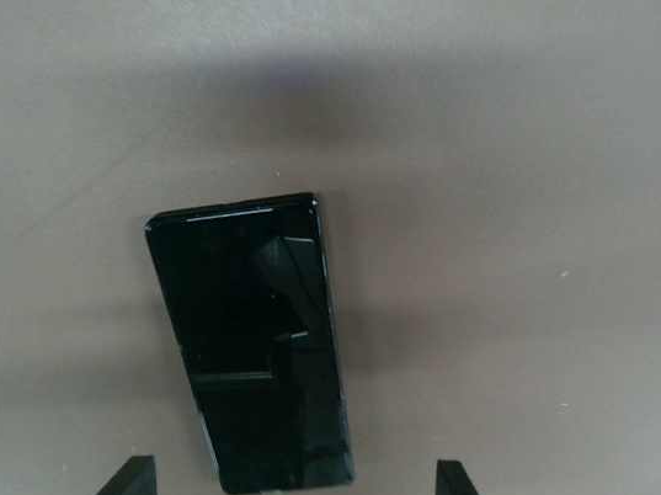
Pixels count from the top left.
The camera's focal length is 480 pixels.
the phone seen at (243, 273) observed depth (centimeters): 20.4
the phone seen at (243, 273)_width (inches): 2.8
